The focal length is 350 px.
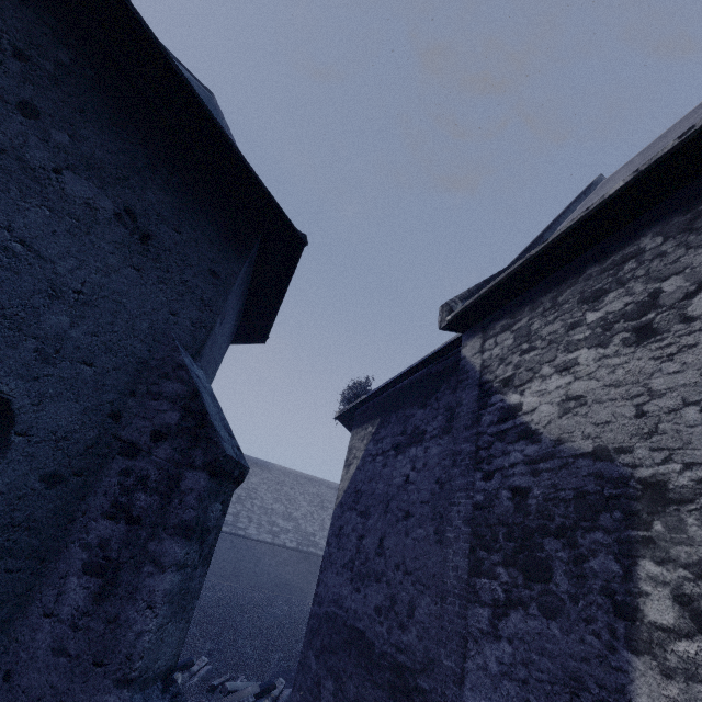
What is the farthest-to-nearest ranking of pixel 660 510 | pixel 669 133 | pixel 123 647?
1. pixel 669 133
2. pixel 123 647
3. pixel 660 510

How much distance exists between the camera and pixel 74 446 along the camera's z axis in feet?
10.1

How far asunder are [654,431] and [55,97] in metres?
5.67

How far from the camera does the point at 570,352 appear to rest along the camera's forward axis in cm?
351

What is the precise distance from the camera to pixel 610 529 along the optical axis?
2.58 metres

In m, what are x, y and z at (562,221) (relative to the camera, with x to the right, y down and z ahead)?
(4.72, -2.90, 7.84)

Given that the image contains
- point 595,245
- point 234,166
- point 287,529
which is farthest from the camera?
point 287,529

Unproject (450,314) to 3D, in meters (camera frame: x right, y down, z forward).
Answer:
(1.56, -0.58, 5.52)

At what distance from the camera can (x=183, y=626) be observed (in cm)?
302

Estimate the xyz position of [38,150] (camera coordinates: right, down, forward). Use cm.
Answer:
(-268, -172, 301)

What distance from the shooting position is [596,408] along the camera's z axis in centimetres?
304

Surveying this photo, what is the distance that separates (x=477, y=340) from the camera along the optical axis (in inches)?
201

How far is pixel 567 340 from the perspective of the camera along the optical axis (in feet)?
11.8

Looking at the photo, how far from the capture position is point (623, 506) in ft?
8.39

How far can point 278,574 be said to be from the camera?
2492cm

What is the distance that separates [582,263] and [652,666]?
3.38 metres

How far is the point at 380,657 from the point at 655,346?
5939 millimetres

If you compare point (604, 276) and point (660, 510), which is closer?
point (660, 510)

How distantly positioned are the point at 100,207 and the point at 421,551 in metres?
6.18

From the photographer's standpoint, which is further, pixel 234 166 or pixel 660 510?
pixel 234 166

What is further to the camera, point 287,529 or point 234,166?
point 287,529

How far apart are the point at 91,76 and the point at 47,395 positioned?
308 centimetres

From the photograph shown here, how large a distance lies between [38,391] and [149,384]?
86 cm
